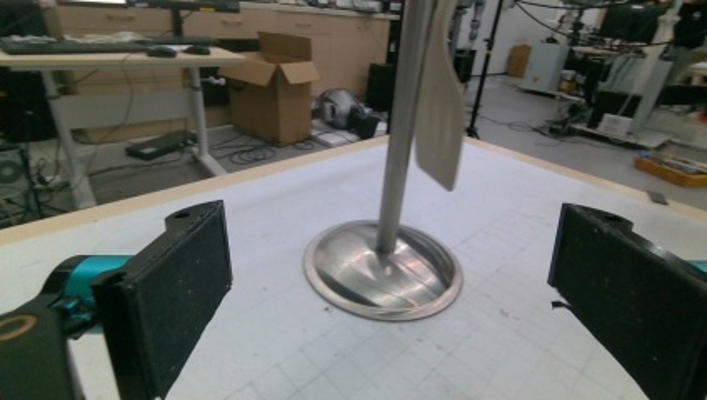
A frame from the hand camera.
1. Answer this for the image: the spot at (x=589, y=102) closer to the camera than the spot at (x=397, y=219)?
Nope.
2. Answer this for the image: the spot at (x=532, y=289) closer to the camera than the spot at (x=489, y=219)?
Yep.
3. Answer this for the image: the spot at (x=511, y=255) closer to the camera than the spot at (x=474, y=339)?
Nope.
